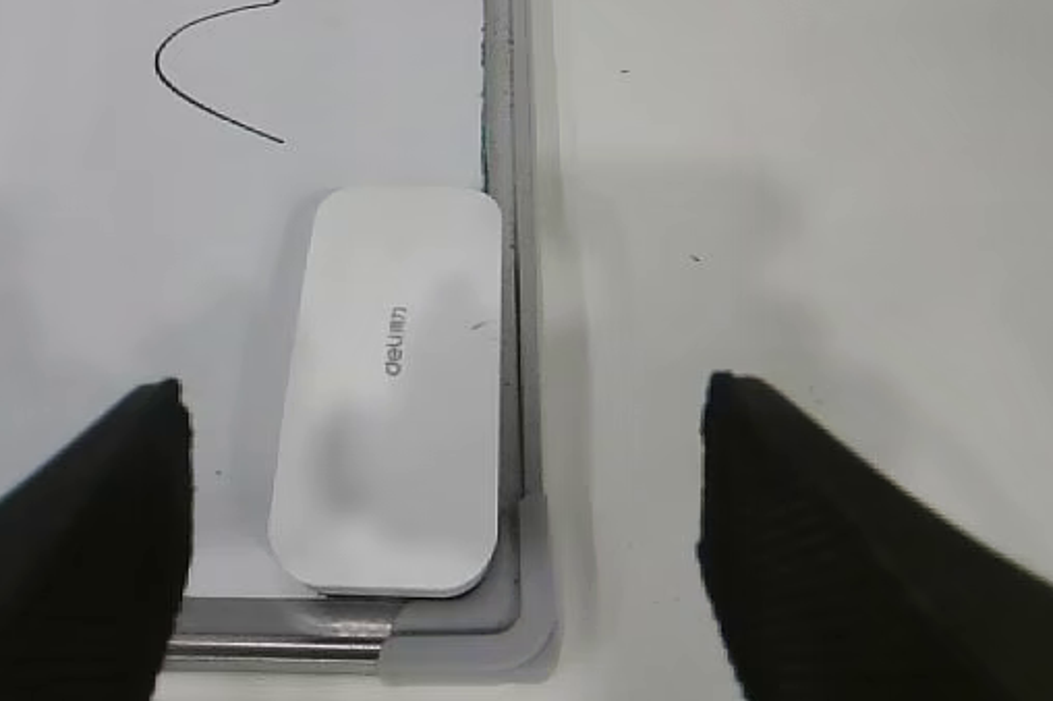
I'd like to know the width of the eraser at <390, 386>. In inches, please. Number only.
2.4

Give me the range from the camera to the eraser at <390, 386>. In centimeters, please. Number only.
29.3

